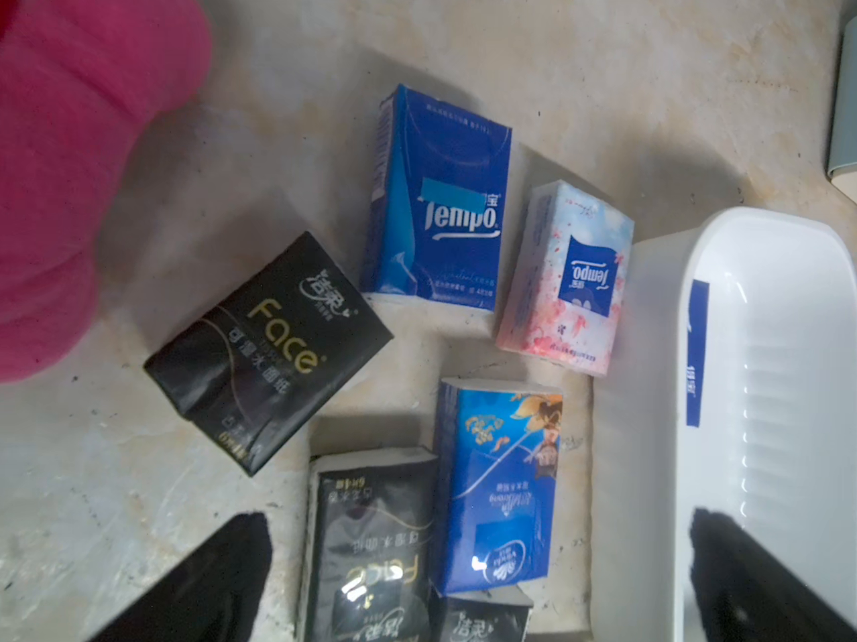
> Which side of the blue illustrated packet seen at column 497, row 419, right or left in the camera view, faces away from the black packet seen at column 277, row 347?
right
> Suppose the image is cut in two down the middle and only the right piece is saved. Is the black packet seen at column 277, row 347 in the saved piece?
no
